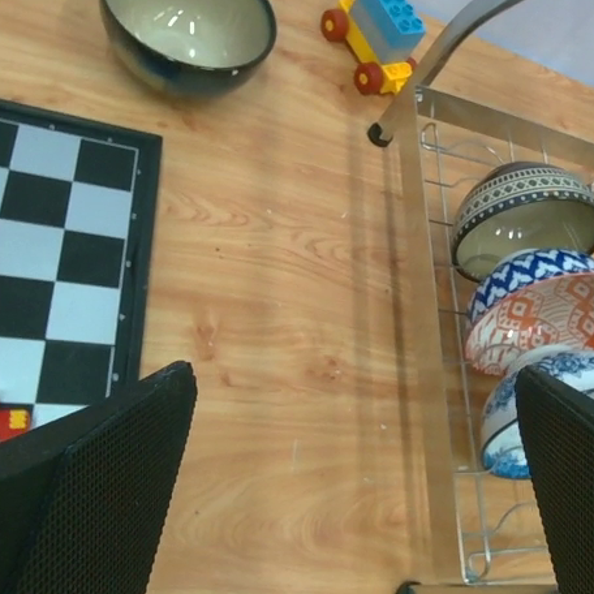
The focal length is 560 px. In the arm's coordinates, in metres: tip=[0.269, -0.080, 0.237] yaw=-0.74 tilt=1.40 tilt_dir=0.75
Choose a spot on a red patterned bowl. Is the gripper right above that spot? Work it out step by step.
Red patterned bowl: pixel (569, 310)
Spot straight below the gripper: (195, 502)
Error right in the image ≈ 0.242 m
Error up in the image ≈ 0.149 m
Image right, in the arm's axes = (cos(yaw), sin(yaw)) = (cos(-0.74), sin(-0.74)) = (0.738, -0.674)
Image up, in the arm's axes = (-sin(yaw), cos(yaw)) = (0.674, 0.738)
Move = error right × image right + error up × image up = 0.242 × (0.738, -0.674) + 0.149 × (0.674, 0.738) = (0.279, -0.053) m
Target = tip + move = (0.269, -0.080) + (0.279, -0.053) = (0.548, -0.133) m
Distance to move = √(0.279² + (-0.053)²) = 0.284 m
Lined up (within 0.02 m)? 0.284 ≥ 0.02, so no
